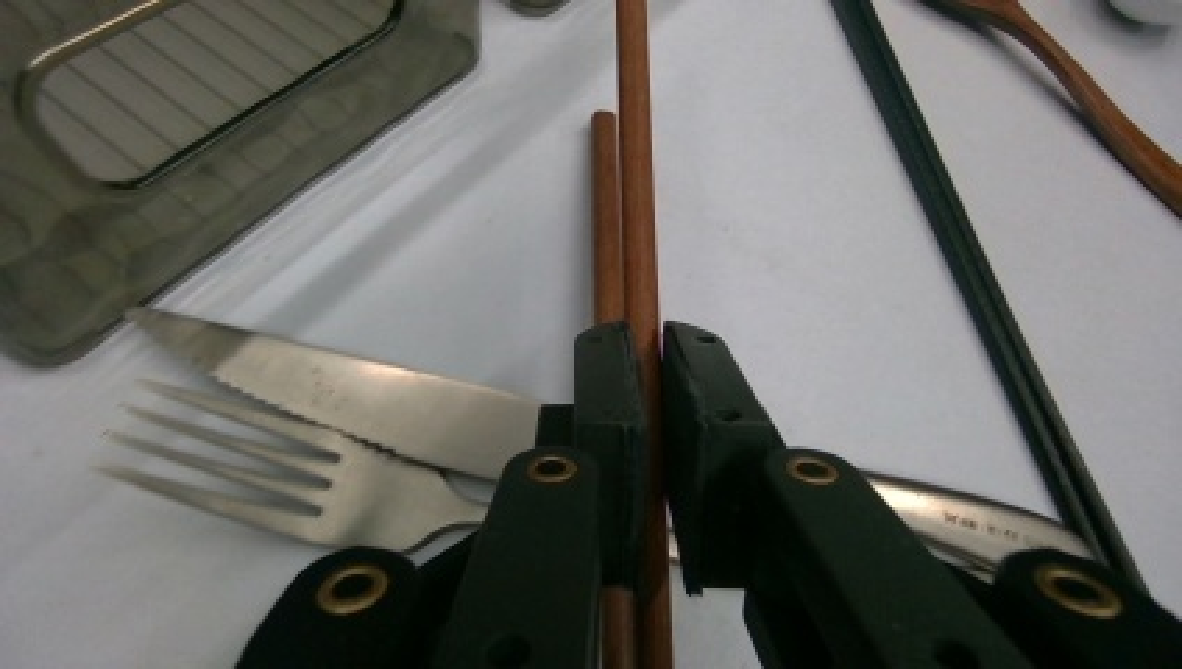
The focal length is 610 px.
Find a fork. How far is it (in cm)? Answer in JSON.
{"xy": [355, 497], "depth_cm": 13.2}
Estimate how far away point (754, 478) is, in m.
0.074
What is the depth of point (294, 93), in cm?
14.3
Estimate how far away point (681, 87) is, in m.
0.207
